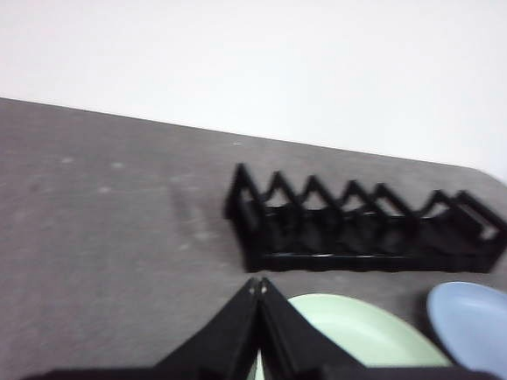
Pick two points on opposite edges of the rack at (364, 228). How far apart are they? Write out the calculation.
Physical span ~ 40.6 cm
Edges: (226, 215), (506, 249)
Apparent span = sqrt((506 - 226)**2 + (249 - 215)**2) = 282 px
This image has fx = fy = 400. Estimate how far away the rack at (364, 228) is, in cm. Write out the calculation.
Depth = focal length * physical span / apparent span = 400 * 40.6 / 282 = 57.6 cm
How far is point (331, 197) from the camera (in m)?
0.483
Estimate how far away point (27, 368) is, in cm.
28.0
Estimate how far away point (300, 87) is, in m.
0.784
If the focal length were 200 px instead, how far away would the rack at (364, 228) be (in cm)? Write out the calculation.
Depth = focal length * physical span / apparent span = 200 * 40.6 / 282 = 28.8 cm
